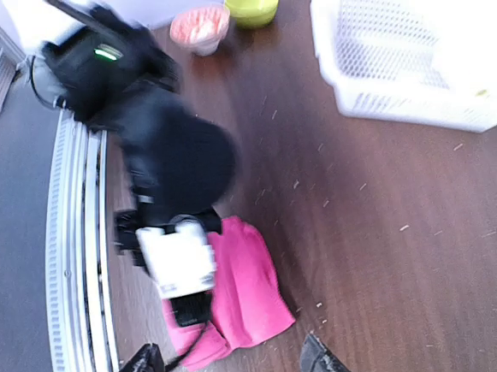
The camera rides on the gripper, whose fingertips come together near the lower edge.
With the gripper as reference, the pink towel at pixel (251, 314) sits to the right.
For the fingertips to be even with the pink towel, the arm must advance 17.6 cm.
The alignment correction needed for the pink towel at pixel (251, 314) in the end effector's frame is 2.5 cm to the right and 15.6 cm down.
